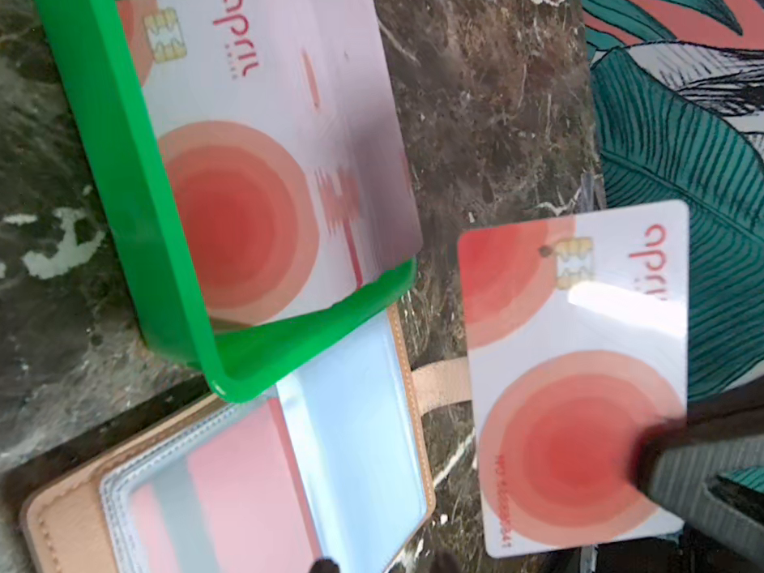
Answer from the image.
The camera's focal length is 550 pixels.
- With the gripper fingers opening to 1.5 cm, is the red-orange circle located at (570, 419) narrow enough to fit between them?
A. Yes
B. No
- B
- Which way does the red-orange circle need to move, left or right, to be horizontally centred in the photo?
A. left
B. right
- A
